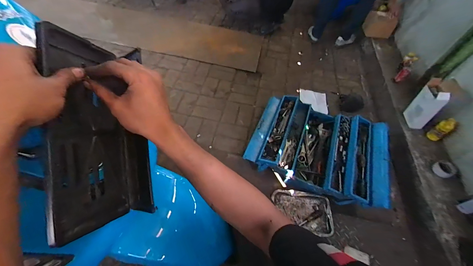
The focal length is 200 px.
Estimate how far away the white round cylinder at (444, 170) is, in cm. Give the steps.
Edges: (431, 169), (457, 169)
Physical size: about 13.0 cm
Size in pixels = 457 - 431 = 26 px
Distance from the camera = focal length * physical size / size in pixels = 200 * 13.0 / 26 = 100.0 cm
